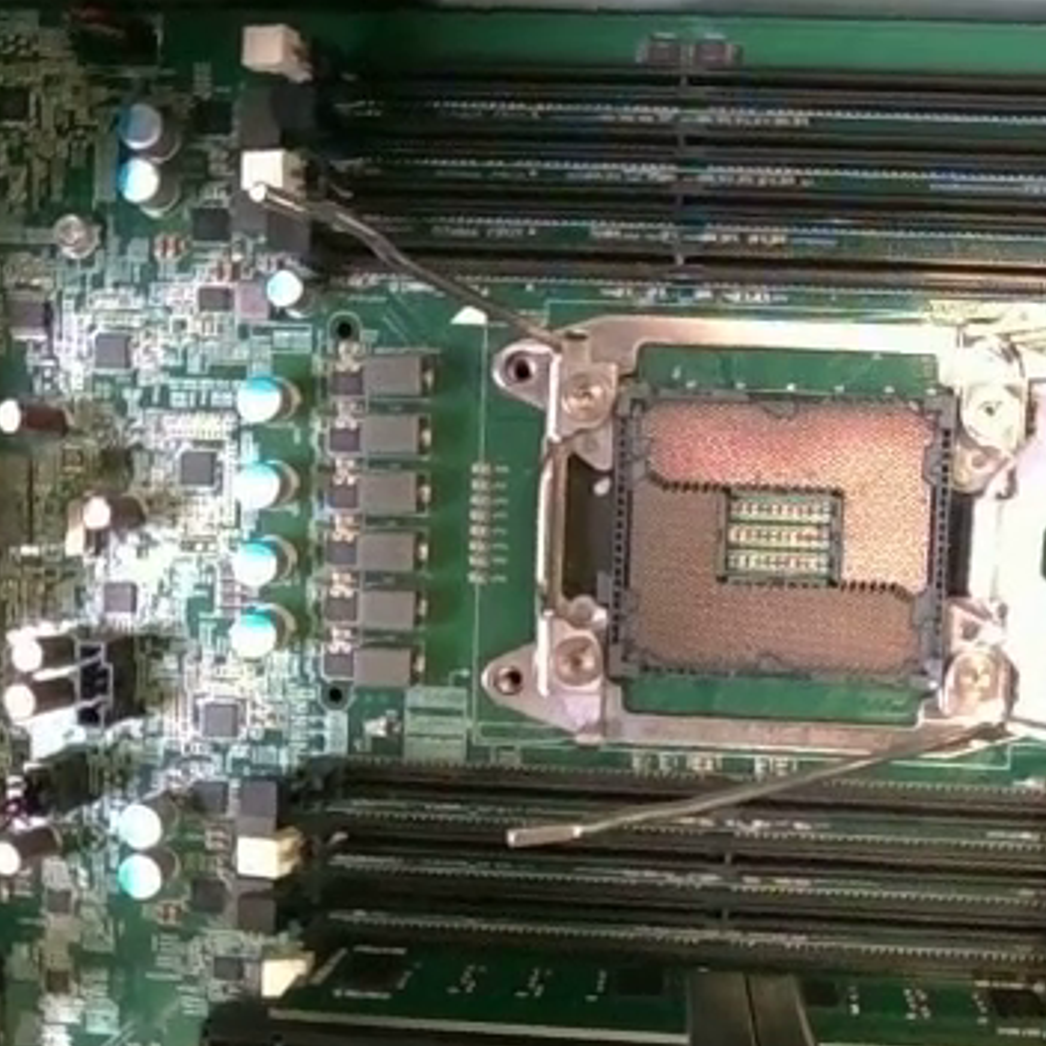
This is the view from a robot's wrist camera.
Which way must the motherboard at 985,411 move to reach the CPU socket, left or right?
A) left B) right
A
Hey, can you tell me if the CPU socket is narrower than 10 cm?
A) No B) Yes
B
